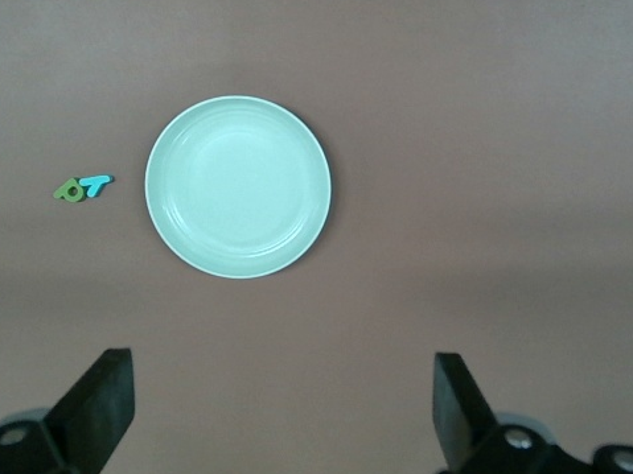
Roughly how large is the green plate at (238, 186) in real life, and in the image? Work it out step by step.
Physical span ≈ 19.9 cm
Opposite edges: (197, 105), (280, 270)
Span in pixels = sqrt((280 - 197)^2 + (270 - 105)^2) = 185 px
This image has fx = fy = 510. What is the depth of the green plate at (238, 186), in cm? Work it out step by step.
Distance = focal length * physical span / span in pixels = 510 * 19.9 / 185 = 54.9 cm
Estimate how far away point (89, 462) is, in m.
0.121
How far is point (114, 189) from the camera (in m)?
0.575
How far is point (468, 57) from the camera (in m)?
0.545
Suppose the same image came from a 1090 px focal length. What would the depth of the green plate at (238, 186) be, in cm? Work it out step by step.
Distance = focal length * physical span / span in pixels = 1090 * 19.9 / 185 = 117.2 cm
